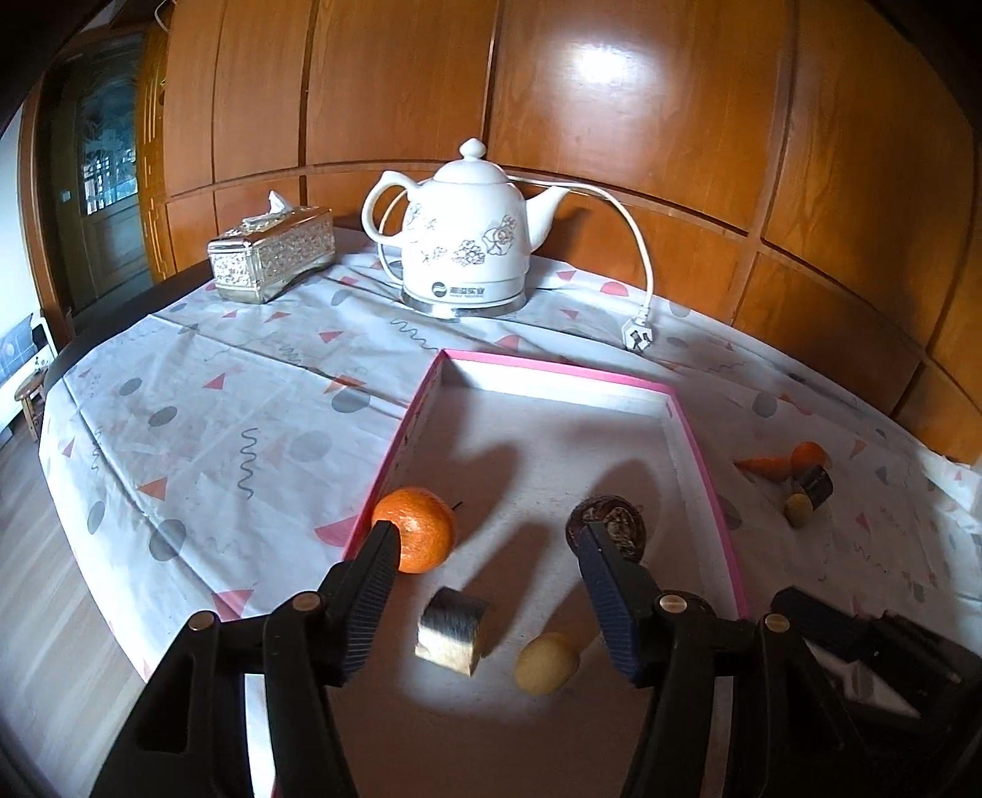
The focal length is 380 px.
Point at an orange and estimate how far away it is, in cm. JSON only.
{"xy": [424, 519], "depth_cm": 15.9}
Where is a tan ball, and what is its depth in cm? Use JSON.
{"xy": [547, 663], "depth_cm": 12.6}
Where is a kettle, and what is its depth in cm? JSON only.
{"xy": [468, 236], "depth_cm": 34.2}
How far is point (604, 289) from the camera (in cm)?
44.4
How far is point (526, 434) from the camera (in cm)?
25.9
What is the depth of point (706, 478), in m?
0.20
